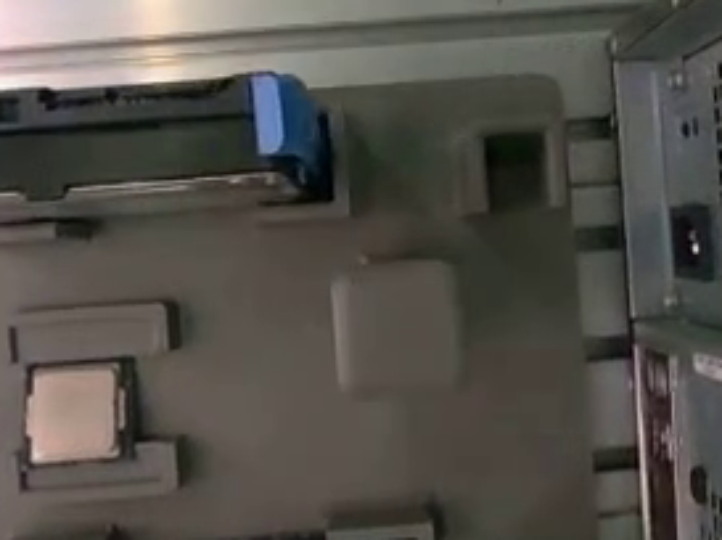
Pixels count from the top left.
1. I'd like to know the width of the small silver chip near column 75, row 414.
Looks like 3.4 cm.
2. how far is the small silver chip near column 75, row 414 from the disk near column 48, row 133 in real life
About 16.4 cm apart.
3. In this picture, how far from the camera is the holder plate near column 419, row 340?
It's 23.3 cm away.
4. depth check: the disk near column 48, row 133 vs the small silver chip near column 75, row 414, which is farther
That's the small silver chip.
